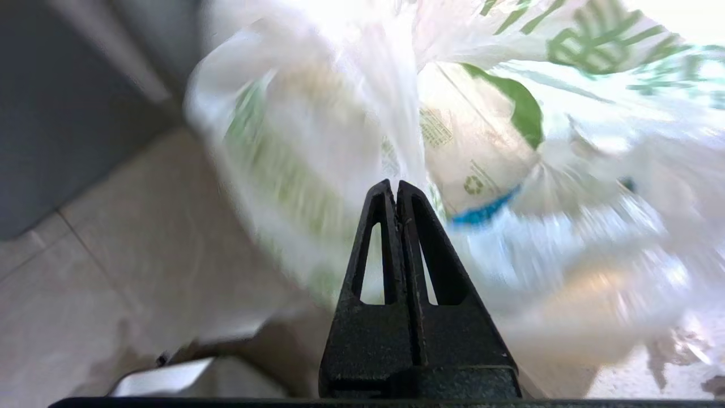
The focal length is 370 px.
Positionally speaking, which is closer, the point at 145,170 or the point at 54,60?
the point at 54,60

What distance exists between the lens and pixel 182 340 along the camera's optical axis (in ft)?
3.35

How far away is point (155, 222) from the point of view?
3.666ft

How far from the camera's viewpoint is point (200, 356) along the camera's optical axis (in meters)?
1.01

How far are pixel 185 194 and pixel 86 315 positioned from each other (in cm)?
43.4

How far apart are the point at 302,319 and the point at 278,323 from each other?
0.07 meters

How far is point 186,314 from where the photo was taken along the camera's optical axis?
1.04 meters

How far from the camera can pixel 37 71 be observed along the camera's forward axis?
0.76 m

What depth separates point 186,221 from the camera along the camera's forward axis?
1.12 m

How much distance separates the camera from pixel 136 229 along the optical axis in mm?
1110

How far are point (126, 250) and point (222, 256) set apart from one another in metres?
0.29

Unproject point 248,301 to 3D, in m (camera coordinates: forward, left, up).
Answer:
(1.059, 0.338, -0.279)

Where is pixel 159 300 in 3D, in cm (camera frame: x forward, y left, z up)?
(105.3, 59.5, -27.7)

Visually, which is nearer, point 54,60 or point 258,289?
point 54,60

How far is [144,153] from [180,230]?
0.957ft

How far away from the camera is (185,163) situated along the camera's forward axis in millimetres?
1177

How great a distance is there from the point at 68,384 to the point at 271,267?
0.61 m

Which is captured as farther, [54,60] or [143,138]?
[143,138]

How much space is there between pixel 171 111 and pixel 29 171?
39.1 cm

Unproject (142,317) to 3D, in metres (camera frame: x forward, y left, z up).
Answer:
(1.039, 0.636, -0.320)

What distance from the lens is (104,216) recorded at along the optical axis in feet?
3.67
